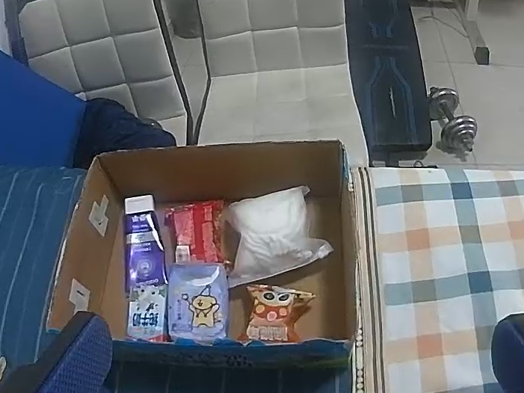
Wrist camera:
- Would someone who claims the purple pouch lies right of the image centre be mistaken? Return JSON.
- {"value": "yes"}
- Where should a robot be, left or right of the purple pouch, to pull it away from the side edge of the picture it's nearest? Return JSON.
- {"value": "right"}
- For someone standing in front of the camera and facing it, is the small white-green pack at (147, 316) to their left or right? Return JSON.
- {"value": "right"}
